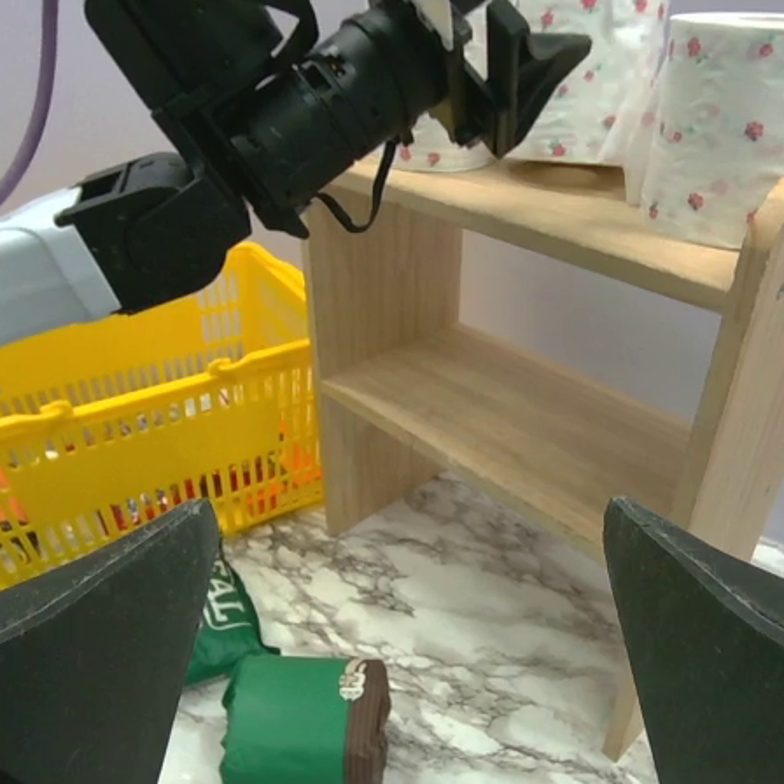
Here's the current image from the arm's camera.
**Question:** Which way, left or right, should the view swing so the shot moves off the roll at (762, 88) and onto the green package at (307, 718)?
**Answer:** Left.

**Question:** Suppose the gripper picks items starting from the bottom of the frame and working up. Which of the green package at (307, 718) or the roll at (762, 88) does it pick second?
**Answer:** The roll.

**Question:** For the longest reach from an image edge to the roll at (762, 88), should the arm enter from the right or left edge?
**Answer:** Left.

